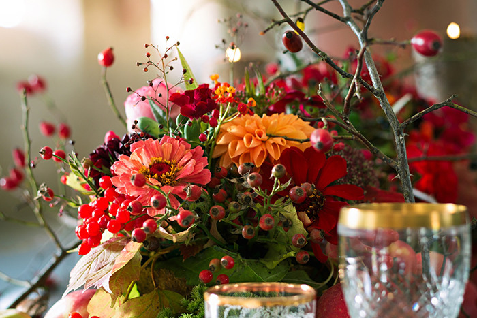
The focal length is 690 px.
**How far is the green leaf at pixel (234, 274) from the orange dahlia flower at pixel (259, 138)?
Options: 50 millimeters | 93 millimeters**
93 millimeters

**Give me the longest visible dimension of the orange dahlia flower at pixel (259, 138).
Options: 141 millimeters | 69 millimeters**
69 millimeters

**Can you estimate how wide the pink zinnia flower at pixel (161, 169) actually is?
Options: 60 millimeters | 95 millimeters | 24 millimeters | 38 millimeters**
60 millimeters

